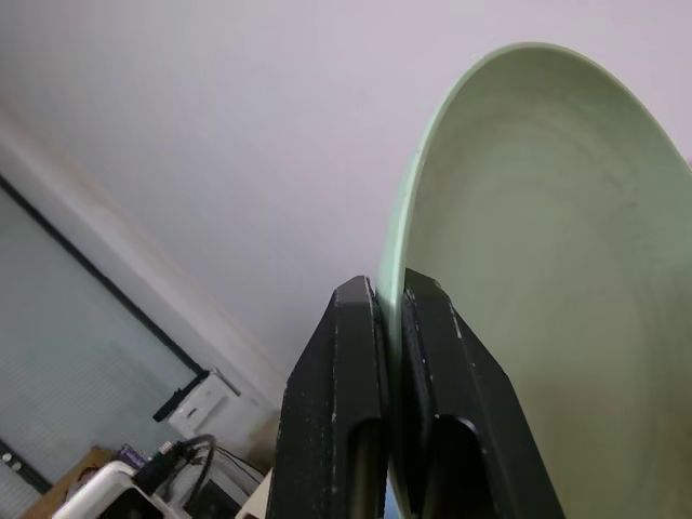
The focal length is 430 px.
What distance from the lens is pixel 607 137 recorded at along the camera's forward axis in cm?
16.5

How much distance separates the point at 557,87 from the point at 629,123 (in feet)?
0.151

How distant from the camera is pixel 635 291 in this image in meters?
0.176

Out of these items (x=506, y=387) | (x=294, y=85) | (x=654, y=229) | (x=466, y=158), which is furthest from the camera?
(x=294, y=85)

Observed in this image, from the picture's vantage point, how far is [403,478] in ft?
0.229

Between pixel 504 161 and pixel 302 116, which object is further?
pixel 302 116

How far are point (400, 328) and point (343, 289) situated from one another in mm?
13

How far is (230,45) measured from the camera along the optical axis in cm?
82.7

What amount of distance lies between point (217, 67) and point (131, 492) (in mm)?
837

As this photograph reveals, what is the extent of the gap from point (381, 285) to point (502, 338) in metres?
0.071

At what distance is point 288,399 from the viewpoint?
0.209ft

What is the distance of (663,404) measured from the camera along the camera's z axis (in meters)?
0.164

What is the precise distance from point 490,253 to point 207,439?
255mm

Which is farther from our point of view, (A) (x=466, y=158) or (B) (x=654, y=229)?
(B) (x=654, y=229)

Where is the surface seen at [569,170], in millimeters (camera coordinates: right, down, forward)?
(87, -35, 161)

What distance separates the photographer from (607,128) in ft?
0.535

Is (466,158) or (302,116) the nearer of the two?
(466,158)

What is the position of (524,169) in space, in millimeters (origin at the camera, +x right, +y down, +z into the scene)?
(64, -32, 147)

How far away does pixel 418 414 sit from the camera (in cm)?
6.4

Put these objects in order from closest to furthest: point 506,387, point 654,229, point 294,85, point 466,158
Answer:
point 506,387 < point 466,158 < point 654,229 < point 294,85

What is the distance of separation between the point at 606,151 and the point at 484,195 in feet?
0.236

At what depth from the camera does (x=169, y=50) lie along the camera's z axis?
0.915m

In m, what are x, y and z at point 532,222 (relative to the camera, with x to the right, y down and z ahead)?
(0.067, -0.014, 0.148)
